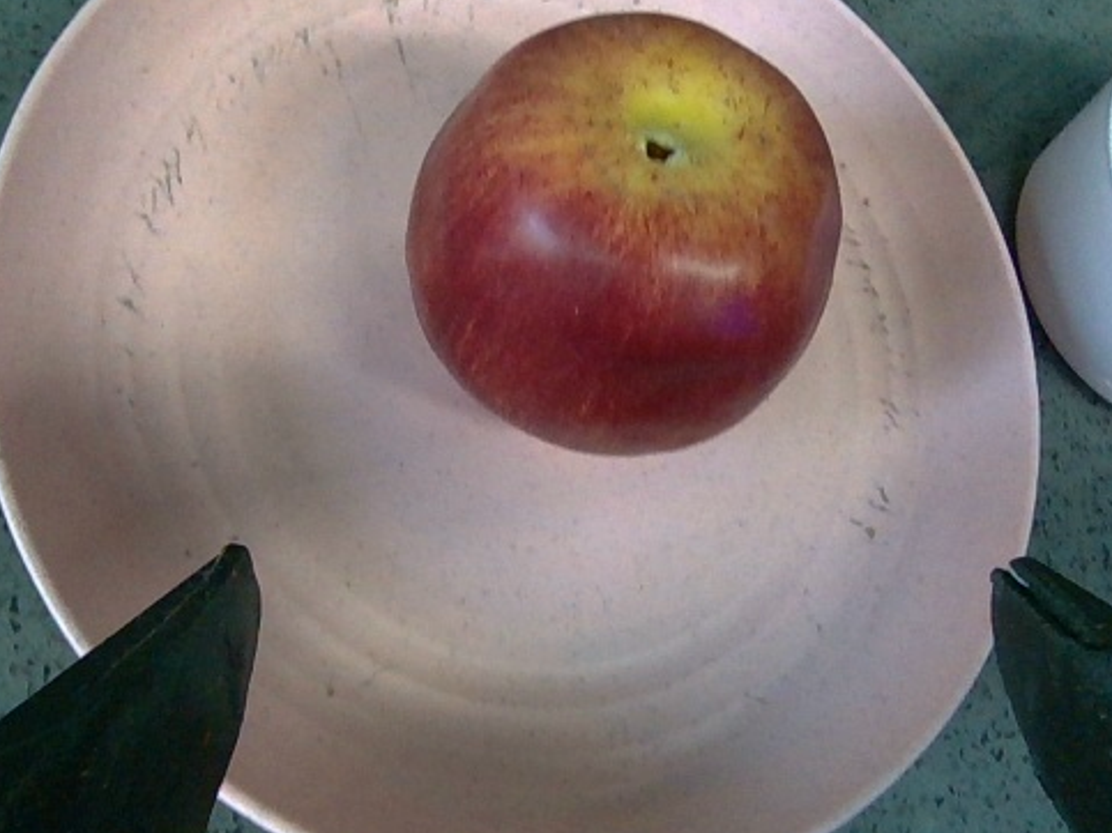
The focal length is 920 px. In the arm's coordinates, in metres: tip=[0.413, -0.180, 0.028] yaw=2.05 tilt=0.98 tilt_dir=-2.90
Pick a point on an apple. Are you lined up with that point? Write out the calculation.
Apple: pixel (618, 231)
Going straight down, the gripper lands at: (423, 678)
Error right in the image ≈ 0.009 m
Error up in the image ≈ 0.058 m
Image right, in the arm's axes = (cos(yaw), sin(yaw)) = (cos(2.05), sin(2.05)) = (-0.461, 0.887)
Image up, in the arm's axes = (-sin(yaw), cos(yaw)) = (-0.887, -0.461)
Move = error right * image right + error up * image up = 0.009 * (-0.461, 0.887) + 0.058 * (-0.887, -0.461) = (-0.056, -0.019) m
Target = tip + move = (0.413, -0.180) + (-0.056, -0.019) = (0.357, -0.199) m
Length of the move = sqrt((-0.056)^2 + (-0.019)^2) = 0.059 m
Lined up (within 0.02 m)? 0.059 >= 0.02, so no
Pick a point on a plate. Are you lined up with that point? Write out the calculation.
Plate: pixel (217, 291)
Going straight down, the gripper lands at: (423, 678)
Error right in the image ≈ -0.049 m
Error up in the image ≈ 0.074 m
Image right, in the arm's axes = (cos(yaw), sin(yaw)) = (cos(2.05), sin(2.05)) = (-0.461, 0.887)
Image up, in the arm's axes = (-sin(yaw), cos(yaw)) = (-0.887, -0.461)
Move = error right * image right + error up * image up = -0.049 * (-0.461, 0.887) + 0.074 * (-0.887, -0.461) = (-0.043, -0.078) m
Target = tip + move = (0.413, -0.180) + (-0.043, -0.078) = (0.370, -0.258) m
Length of the move = sqrt((-0.043)^2 + (-0.078)^2) = 0.089 m
Lined up (within 0.02 m)? 0.089 >= 0.02, so no
